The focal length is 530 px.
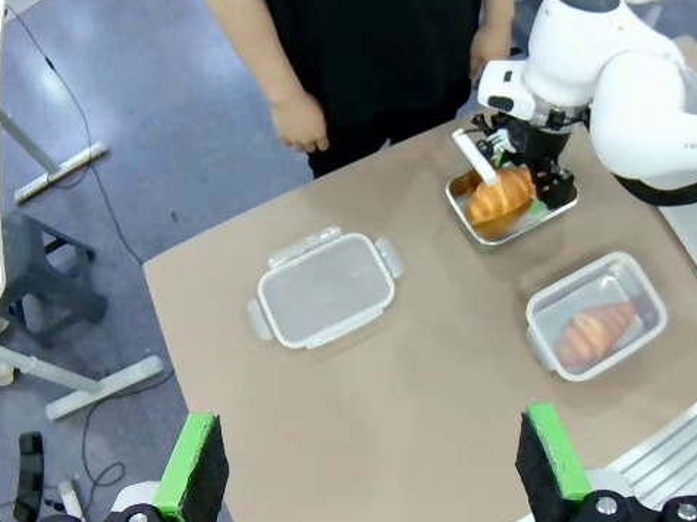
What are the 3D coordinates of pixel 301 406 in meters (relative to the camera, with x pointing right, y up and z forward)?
(-0.067, -0.204, 0.724)

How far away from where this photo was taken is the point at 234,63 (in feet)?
7.175

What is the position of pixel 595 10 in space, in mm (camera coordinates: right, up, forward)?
(241, 250, 448)

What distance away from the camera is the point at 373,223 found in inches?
32.27

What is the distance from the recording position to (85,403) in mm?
1643

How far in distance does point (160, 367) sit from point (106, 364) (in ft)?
0.797

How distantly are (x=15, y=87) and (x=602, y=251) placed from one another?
286.1 centimetres

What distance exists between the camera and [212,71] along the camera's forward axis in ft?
7.167

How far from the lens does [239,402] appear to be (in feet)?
2.412

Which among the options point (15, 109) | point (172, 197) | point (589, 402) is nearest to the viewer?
point (589, 402)

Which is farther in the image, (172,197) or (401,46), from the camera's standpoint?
(172,197)

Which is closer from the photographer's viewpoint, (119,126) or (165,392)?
(165,392)

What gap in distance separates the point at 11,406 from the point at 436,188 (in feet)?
5.970

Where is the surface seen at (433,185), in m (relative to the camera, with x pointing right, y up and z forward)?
(0.135, 0.121, 0.836)

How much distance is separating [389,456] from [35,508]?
62.23 inches

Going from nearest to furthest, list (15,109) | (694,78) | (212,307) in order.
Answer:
(212,307), (694,78), (15,109)

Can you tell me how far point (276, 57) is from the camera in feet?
2.323

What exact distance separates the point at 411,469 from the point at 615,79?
0.539 meters

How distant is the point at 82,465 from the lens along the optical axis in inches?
63.03

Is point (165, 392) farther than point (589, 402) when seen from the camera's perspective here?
Yes

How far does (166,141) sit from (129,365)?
91.5 cm

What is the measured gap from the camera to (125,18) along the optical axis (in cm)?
244.1

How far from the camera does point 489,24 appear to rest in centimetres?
80.4
